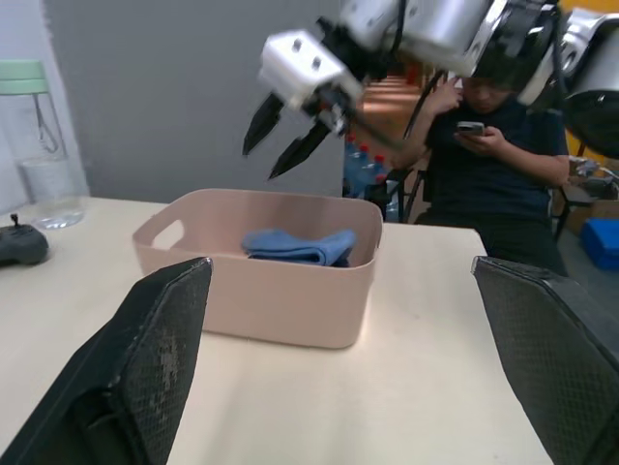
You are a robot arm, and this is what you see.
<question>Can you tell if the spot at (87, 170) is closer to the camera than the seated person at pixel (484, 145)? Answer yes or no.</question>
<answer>Yes.</answer>
